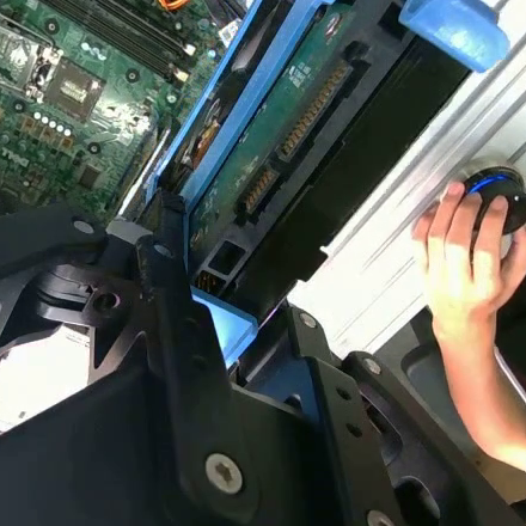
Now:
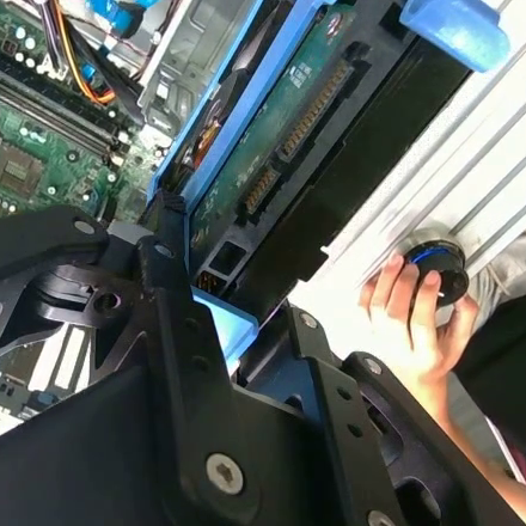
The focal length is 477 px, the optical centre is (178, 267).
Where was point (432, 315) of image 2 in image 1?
[497, 240]
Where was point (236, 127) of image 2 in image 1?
moved
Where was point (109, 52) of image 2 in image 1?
out of view
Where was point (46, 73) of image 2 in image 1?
out of view
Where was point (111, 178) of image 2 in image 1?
[171, 99]
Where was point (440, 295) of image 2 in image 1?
[506, 220]
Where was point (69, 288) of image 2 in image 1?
moved
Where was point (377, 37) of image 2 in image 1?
moved
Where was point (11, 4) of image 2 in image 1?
out of view
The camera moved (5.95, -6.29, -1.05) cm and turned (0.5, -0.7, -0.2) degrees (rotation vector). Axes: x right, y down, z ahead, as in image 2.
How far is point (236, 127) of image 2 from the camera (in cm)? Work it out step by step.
Match in image 1: it moved, so can't triangulate
Estimated depth ≈ 14.2 cm
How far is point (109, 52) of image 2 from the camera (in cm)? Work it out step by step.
Match in image 1: out of view, so can't triangulate
Estimated depth ≈ 33.3 cm
